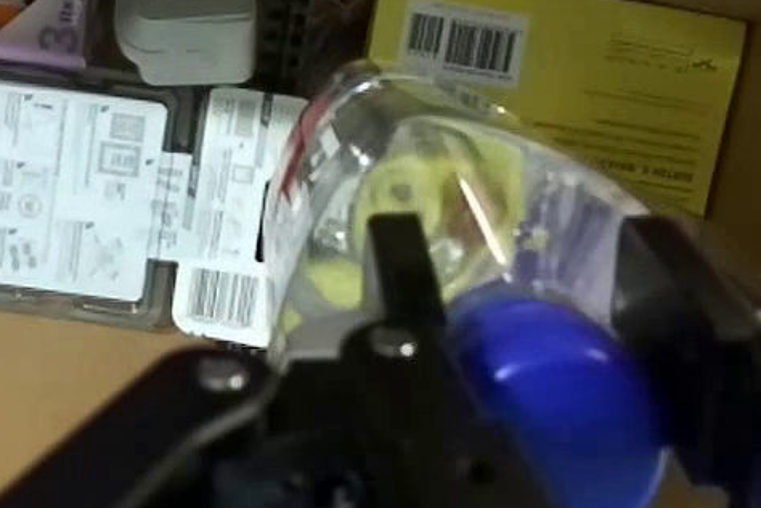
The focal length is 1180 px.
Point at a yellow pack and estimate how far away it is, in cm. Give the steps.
Pixel: (644, 71)
Edge pixels: (368, 34), (726, 121)
Size in the image = sqrt((726 - 368)**2 + (121 - 34)**2) = 368 px
True size ~ 13.9 cm
Distance = focal length * true size / size in the image = 1180 * 13.9 / 368 = 44.6 cm
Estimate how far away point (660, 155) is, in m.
0.447
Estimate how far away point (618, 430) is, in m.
0.147
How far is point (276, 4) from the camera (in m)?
0.461
